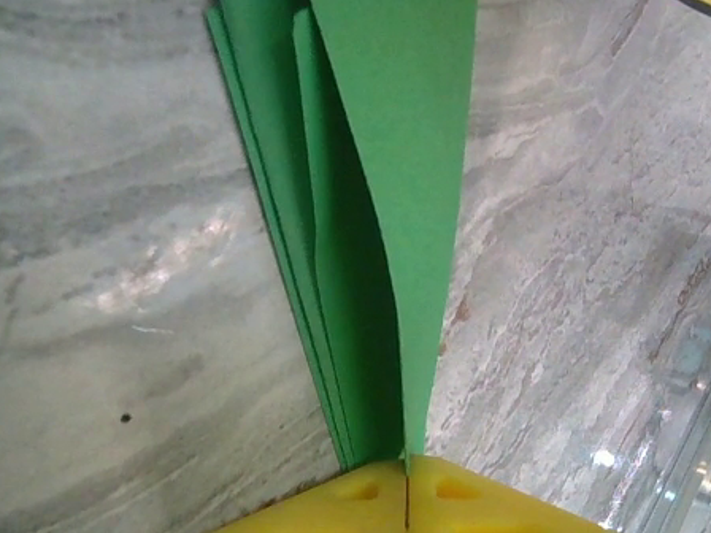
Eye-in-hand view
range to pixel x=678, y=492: 28.5 cm
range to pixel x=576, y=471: 16.6 cm
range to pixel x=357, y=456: 8.9 cm
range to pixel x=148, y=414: 6.3 cm
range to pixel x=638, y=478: 22.1 cm
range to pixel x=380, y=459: 9.1 cm
